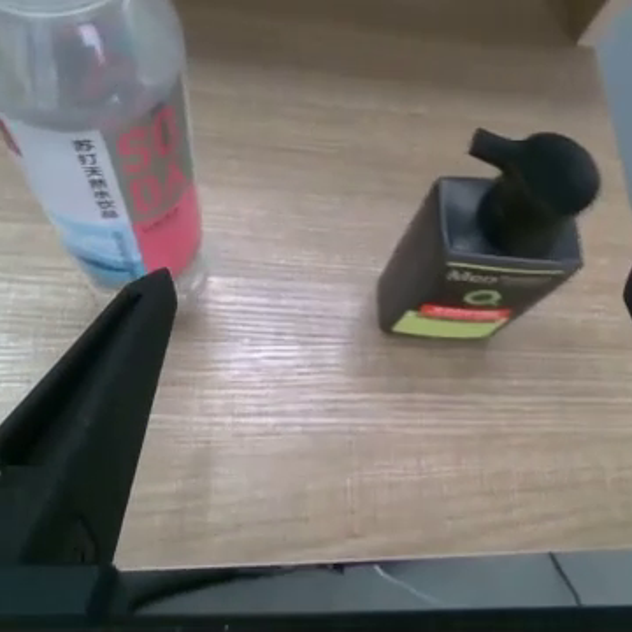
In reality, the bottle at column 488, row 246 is 2.5 in wide.
